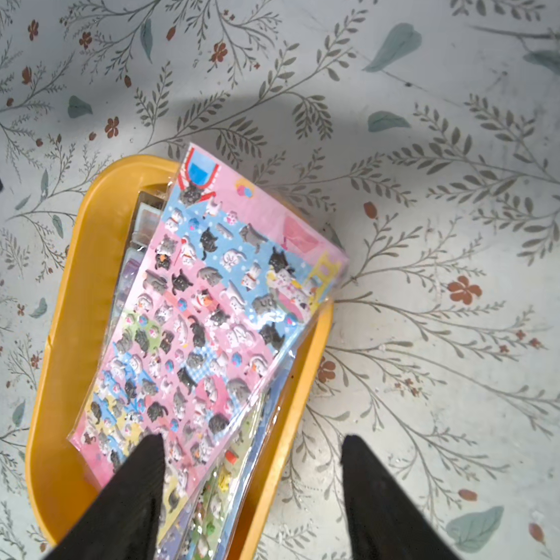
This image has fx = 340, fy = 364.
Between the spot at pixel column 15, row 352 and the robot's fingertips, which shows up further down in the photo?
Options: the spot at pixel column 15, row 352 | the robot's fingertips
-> the robot's fingertips
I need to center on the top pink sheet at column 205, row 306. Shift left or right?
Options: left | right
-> left
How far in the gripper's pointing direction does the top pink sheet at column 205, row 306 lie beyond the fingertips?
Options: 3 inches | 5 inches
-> 3 inches
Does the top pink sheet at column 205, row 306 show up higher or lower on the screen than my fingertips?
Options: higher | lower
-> higher
